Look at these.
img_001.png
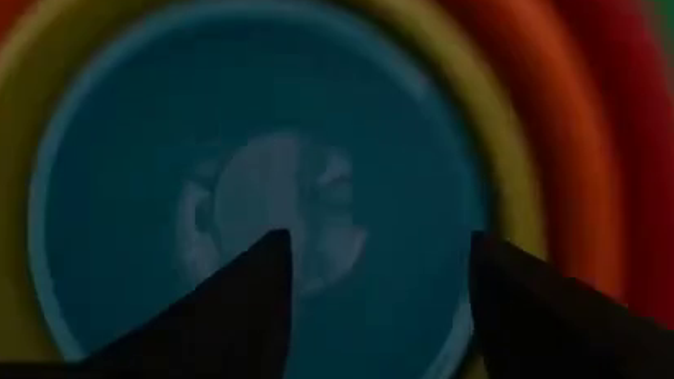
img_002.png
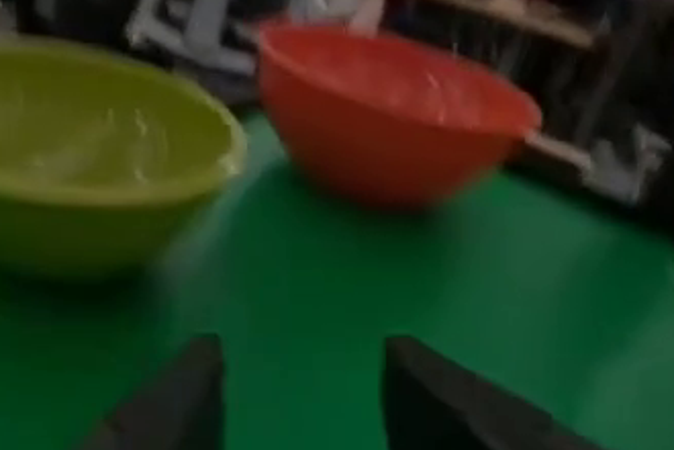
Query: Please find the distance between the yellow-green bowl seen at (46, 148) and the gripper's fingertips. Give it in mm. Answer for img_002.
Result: Close to 322 mm.
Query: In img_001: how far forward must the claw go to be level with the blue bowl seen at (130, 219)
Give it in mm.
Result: 83 mm in the pointing direction.
